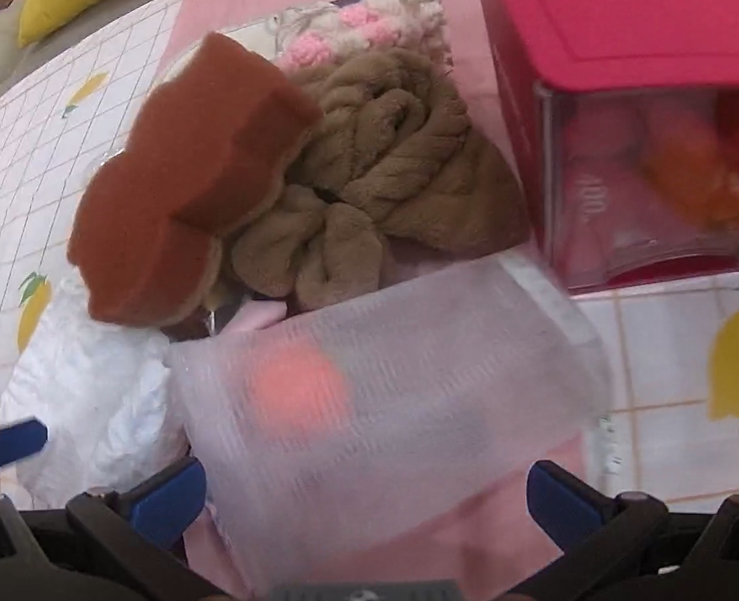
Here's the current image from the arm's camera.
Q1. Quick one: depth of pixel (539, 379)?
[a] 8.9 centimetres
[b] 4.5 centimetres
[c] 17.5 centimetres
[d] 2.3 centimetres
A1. c

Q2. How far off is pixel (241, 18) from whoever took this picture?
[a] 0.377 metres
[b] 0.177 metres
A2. a

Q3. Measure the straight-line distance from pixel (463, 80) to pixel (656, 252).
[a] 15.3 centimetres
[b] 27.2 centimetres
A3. a

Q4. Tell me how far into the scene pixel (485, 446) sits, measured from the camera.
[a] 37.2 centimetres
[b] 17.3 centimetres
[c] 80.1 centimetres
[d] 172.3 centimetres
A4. b

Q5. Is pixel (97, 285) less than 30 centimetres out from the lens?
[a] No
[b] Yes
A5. b

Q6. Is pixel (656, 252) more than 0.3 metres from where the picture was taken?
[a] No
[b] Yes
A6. a

